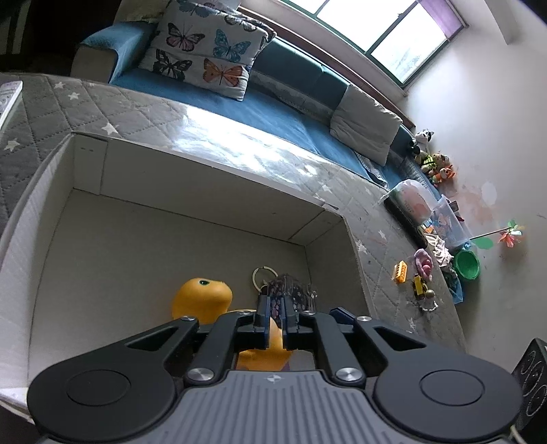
Tell me which of the surface at (453, 150) and the surface at (481, 178) is more distant from the lens. the surface at (453, 150)
Tell me which of the surface at (425, 351) and the surface at (444, 134) is more distant from the lens. the surface at (444, 134)
Tell me which of the surface at (388, 160) and the surface at (349, 162) is more distant from the lens. the surface at (388, 160)
If you stretched a string from the surface at (388, 160) straight to the surface at (481, 178), how long would it be? 0.89 metres
Taking depth into account, what's the distance between the surface at (453, 150) and the surface at (425, 351)? 2.55 metres
So how far is the surface at (332, 111) from the surface at (444, 134)? 1.24 metres
Estimate the distance from the camera to the surface at (332, 111). 1.71 metres
